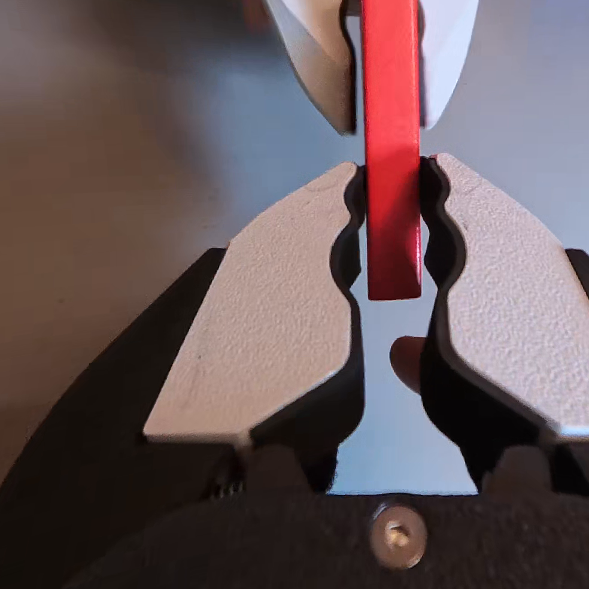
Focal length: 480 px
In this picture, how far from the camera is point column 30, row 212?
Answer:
Roughly 24.4 cm
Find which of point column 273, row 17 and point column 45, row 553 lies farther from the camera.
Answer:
Point column 273, row 17
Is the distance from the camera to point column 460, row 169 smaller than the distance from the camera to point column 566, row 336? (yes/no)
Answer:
No
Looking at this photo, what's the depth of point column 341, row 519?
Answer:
Roughly 5.7 cm
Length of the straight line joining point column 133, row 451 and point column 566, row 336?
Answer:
Roughly 6.3 cm
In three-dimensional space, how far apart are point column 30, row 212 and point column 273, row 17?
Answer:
Roughly 15.8 cm
